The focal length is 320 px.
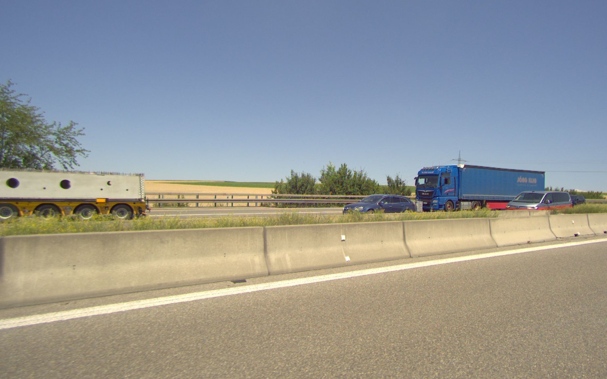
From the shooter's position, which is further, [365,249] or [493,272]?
[365,249]

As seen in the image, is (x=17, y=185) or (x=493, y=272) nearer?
(x=493, y=272)

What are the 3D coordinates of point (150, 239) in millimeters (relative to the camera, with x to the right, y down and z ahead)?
(-2293, 727, 4905)

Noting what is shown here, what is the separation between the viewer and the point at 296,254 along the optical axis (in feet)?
19.8

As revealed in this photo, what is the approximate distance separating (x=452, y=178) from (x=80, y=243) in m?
27.4

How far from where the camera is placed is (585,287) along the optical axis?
509 cm

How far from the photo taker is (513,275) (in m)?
5.72

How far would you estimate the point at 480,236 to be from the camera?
8.98 meters

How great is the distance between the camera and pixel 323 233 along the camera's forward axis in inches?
255

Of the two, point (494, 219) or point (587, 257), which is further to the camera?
point (494, 219)

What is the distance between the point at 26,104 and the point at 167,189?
15946mm

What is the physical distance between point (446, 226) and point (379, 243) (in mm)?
2437

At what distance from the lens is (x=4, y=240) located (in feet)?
13.4

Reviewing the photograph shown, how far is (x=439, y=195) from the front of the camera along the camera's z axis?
26.1 m

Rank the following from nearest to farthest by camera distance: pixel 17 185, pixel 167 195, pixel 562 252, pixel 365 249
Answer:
pixel 365 249 → pixel 562 252 → pixel 17 185 → pixel 167 195

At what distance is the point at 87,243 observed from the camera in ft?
14.8

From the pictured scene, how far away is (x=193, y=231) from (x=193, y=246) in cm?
23

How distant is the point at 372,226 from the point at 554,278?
132 inches

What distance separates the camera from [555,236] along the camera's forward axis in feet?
35.2

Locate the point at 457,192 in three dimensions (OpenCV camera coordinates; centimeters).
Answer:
(1317, 25, 2734)

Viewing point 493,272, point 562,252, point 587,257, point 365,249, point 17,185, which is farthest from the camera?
point 17,185

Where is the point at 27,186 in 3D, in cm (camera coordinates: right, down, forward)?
(-1130, -11, 1346)

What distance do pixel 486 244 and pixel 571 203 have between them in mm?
13976
